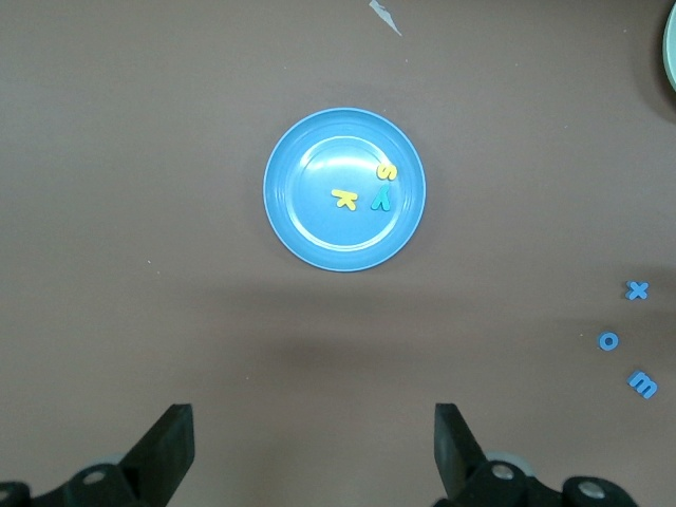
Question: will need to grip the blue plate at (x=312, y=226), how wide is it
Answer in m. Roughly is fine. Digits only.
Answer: 0.20

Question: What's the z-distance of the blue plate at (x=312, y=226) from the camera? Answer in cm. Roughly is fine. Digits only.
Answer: 52

